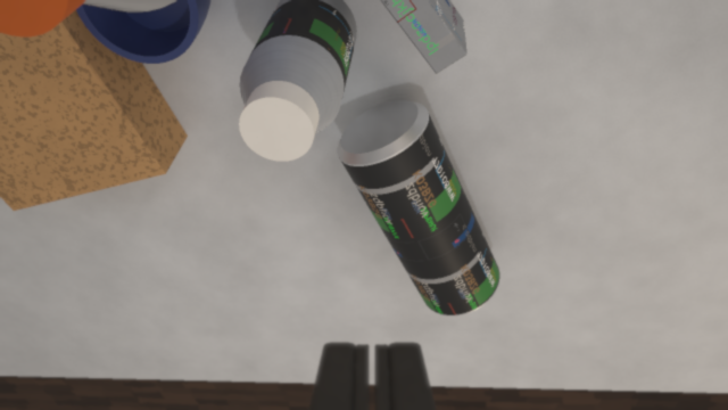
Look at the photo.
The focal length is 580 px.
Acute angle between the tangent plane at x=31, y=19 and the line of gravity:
90 deg
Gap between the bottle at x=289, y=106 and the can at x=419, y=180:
29 millimetres
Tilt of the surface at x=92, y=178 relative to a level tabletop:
0 deg
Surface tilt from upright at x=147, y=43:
3 deg
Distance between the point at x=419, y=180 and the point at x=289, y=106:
98 millimetres
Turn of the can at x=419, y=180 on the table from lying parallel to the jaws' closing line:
65 deg
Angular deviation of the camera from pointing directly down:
41 deg
